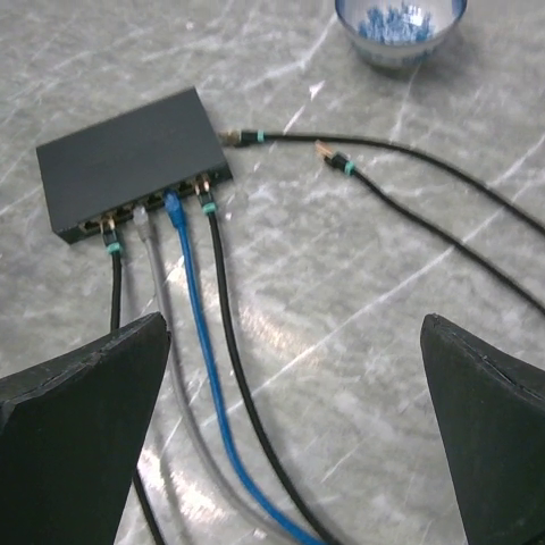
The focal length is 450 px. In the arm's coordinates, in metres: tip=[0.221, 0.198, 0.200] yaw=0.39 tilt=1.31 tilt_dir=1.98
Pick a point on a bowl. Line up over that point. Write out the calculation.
Bowl: pixel (427, 23)
Where the gripper would land: (330, 408)
Offset right in the picture ≈ 0.105 m
Offset up in the picture ≈ 0.363 m
Picture right, in the arm's axes = (cos(yaw), sin(yaw)) = (cos(0.39), sin(0.39)) = (0.925, 0.380)
Picture up, in the arm's axes = (-sin(yaw), cos(yaw)) = (-0.380, 0.925)
Move = offset right × picture right + offset up × picture up = 0.105 × (0.925, 0.380) + 0.363 × (-0.380, 0.925) = (-0.041, 0.376) m
Target = tip + move = (0.221, 0.198) + (-0.041, 0.376) = (0.180, 0.574) m
Length of the move = √((-0.041)² + 0.376²) = 0.378 m
Already lined up (within 0.02 m)? 0.378 ≥ 0.02, so no
